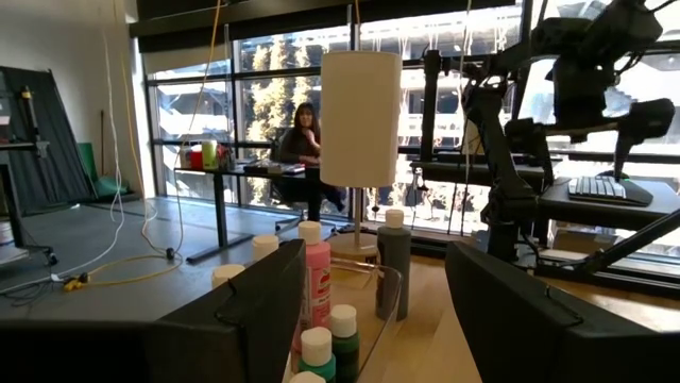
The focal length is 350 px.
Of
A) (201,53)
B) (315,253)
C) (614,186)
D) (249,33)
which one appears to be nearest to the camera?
(315,253)

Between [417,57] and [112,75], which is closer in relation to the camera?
[417,57]

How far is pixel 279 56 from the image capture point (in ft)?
12.013

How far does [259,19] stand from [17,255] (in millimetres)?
2971

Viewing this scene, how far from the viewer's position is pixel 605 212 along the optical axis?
0.927m

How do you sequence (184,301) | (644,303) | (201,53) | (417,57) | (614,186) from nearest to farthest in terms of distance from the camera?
(644,303)
(614,186)
(184,301)
(417,57)
(201,53)

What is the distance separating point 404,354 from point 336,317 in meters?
0.157

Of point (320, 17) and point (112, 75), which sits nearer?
point (320, 17)

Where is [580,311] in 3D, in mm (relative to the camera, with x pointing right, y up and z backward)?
(44, -21, -63)

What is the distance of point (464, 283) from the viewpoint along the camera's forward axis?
0.092 m

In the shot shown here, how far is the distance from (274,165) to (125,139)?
10.322ft

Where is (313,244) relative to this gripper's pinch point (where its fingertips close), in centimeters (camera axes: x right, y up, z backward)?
(-4.5, -4.0, -30.2)

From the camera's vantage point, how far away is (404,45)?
3.272m

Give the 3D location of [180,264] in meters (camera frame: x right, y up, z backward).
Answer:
(-1.290, -0.548, -2.706)

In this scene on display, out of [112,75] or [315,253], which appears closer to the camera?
[315,253]

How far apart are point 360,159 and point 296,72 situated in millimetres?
3257

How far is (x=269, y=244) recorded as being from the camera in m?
0.355

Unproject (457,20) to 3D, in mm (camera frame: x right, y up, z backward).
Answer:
(1022, 1558, -3058)

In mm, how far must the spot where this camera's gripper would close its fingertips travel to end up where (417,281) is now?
568

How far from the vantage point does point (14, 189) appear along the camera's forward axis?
2.597 meters

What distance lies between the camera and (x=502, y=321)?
75mm

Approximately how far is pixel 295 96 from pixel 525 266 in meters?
3.354

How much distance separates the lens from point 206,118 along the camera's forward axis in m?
4.184

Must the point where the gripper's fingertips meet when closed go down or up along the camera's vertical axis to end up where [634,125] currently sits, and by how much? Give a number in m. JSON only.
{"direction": "up", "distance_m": 0.107}

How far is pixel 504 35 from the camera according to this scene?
295.2 centimetres

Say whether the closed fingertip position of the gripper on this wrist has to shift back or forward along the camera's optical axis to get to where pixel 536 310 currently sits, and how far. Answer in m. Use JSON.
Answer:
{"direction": "back", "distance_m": 0.046}

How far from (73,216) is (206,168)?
266.0 centimetres
